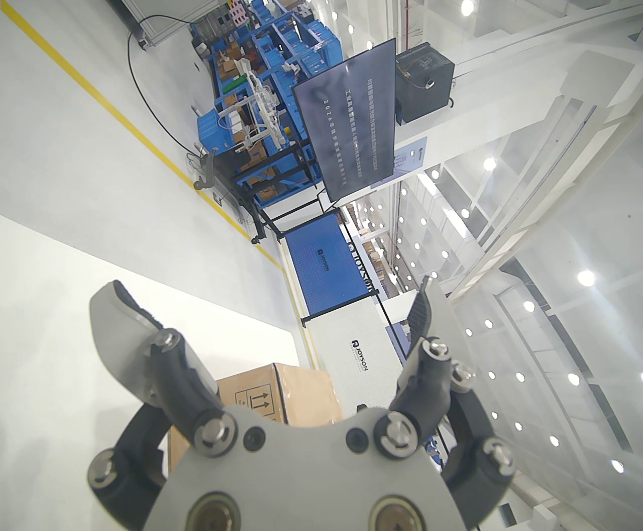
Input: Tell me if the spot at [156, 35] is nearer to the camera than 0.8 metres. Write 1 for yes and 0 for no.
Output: 0
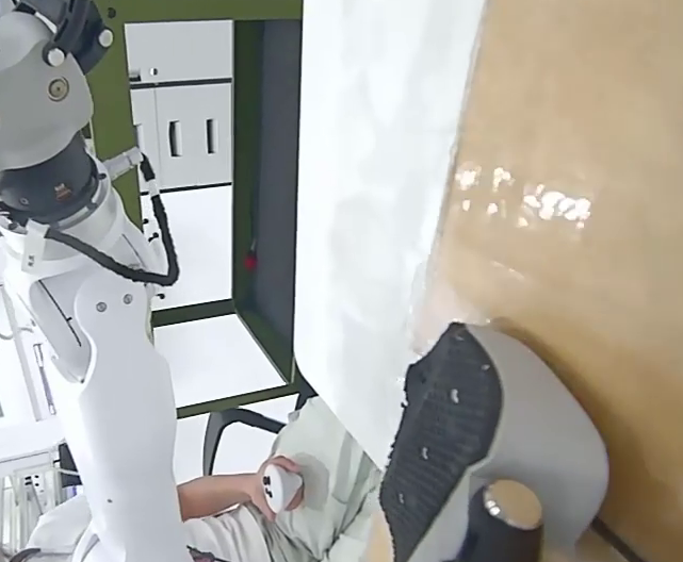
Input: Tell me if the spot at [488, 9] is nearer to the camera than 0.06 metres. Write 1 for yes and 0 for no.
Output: 0
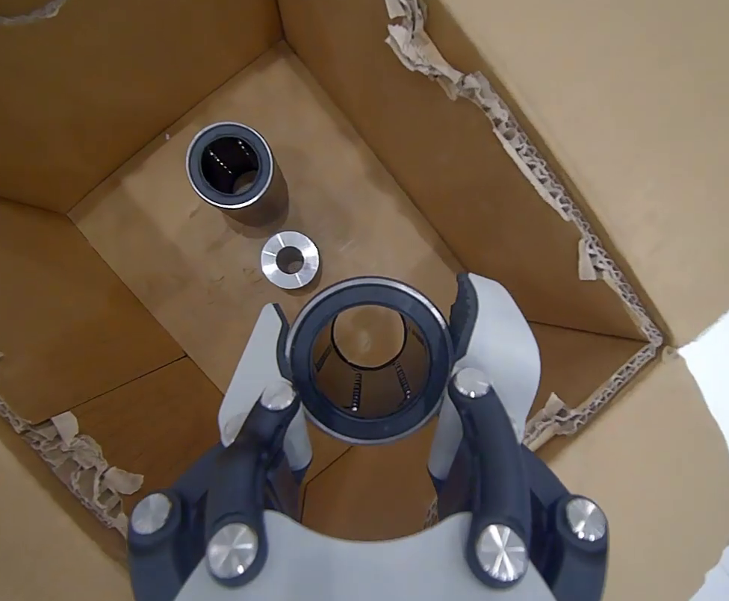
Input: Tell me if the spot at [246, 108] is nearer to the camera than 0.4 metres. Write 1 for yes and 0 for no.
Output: 1
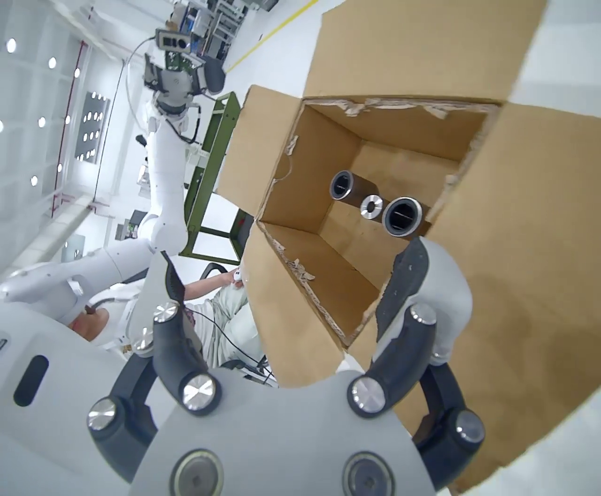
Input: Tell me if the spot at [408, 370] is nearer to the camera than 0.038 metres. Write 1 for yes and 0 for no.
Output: 0
